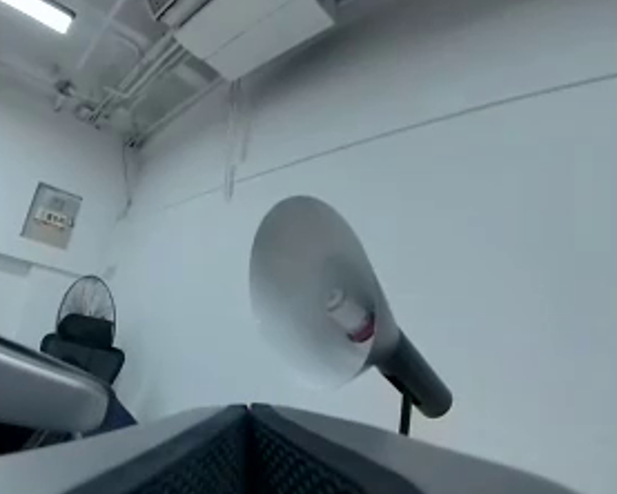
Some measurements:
[request] Taking depth into account, what's the distance between the lamp seen at <308, 288> and the point at <212, 236> in meters? Roughly is fine. Leave out the unit.
[reply] 1.8
[request] Guess how far the point at <500, 363> is from the lens. Measure in meters. Roughly is fine. Leave out the unit.
[reply] 0.9
[request] The lamp seen at <308, 288> or the point at <232, 1>: which one is nearer the camera?
[reply] lamp seen at <308, 288>
[request] From where the camera sits, does the point at <451, 346> lie nearer than the point at <223, 223>?
[reply] Yes.
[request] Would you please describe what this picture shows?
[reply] A low, upward-tilted view of a white-walled room shows a pale cone-shaped object with a dark cylindrical handle, a black chair with a mesh headrest-like top, a framed item on the wall, and pipes and a bright light on the ceiling.
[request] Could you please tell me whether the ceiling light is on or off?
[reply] It is switched on.
